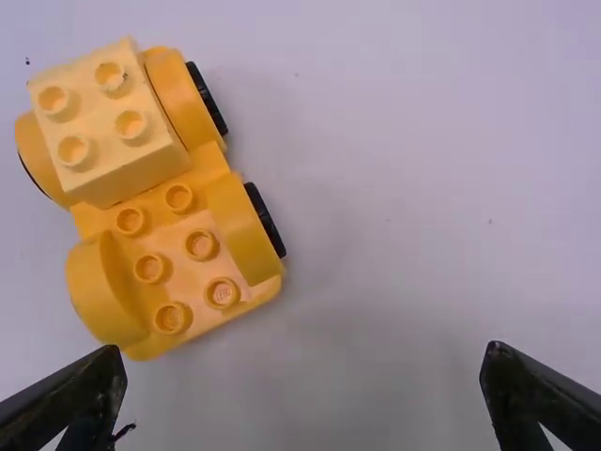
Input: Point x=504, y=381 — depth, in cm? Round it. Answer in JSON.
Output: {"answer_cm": 8}
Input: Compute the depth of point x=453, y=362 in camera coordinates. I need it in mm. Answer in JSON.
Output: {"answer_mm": 121}
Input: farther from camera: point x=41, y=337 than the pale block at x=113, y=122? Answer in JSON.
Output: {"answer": true}
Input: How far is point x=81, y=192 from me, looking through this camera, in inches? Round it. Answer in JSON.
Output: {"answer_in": 4}
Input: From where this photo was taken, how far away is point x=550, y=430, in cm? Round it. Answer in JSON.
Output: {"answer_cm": 7}
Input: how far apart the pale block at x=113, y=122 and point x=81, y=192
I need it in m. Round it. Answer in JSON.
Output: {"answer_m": 0.02}
